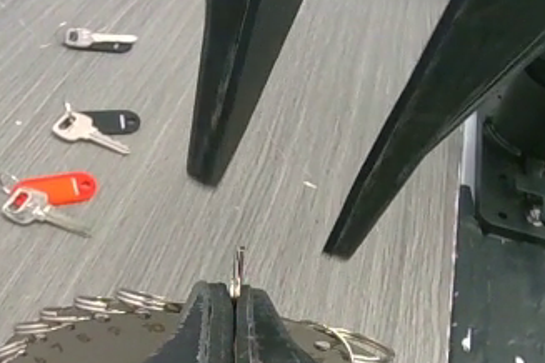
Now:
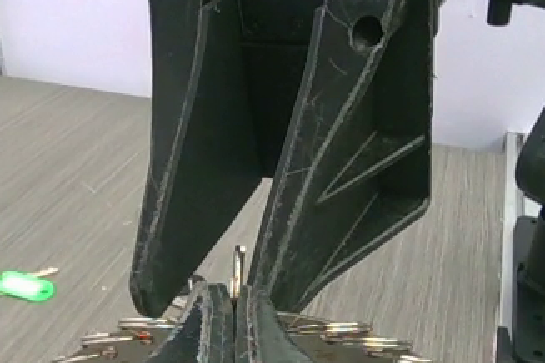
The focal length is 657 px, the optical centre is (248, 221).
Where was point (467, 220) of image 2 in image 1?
hidden
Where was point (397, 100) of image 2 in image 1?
moved
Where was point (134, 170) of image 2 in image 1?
out of view
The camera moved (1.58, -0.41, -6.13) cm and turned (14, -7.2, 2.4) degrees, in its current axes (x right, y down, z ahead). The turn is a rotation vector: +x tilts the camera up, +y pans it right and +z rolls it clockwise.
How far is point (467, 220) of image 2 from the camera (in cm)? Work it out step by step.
Match in image 1: hidden, so can't triangulate
Depth: about 60.0 cm
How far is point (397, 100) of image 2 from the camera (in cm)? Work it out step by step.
Match in image 1: it moved, so can't triangulate
Depth: about 18.7 cm
